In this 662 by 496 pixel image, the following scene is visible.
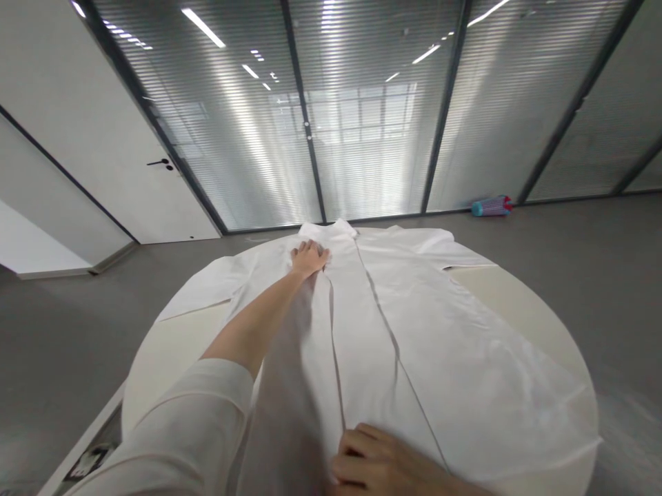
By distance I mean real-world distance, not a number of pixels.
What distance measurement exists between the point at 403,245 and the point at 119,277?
104.05 inches

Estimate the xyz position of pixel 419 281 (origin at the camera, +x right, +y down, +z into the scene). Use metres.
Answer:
(0.201, 0.099, 0.491)

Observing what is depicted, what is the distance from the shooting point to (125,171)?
184.0 centimetres

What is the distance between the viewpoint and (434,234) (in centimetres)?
63.7

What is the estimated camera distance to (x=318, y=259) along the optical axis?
22.00 inches

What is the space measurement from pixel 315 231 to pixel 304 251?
16.9 cm

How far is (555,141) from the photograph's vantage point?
7.192 ft

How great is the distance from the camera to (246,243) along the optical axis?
7.160 feet

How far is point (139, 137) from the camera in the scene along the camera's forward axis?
5.374 ft

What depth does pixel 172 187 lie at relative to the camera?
1.961 meters

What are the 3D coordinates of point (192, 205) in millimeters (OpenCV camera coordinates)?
(-1308, -536, 2085)

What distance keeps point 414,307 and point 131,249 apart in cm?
308.1

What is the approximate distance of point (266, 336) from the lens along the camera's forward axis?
31.0cm

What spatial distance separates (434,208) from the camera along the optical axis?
7.494 ft

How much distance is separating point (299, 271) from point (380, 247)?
26.6 centimetres

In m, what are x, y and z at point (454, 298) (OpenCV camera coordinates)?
(0.251, 0.135, 0.441)

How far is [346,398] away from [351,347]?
81 mm
